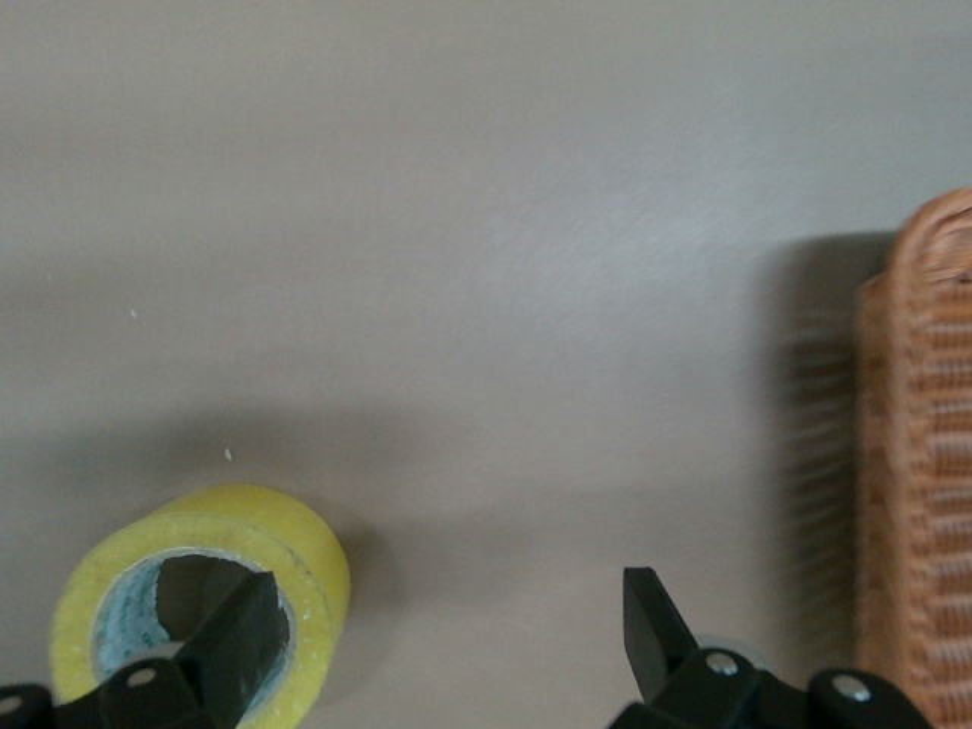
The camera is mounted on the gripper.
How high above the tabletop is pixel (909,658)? 5.7 centimeters
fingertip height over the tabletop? 11.8 centimeters
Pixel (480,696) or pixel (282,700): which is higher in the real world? pixel (282,700)
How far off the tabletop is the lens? 27.9 centimeters
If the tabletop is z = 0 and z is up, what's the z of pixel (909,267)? 5.3 centimeters
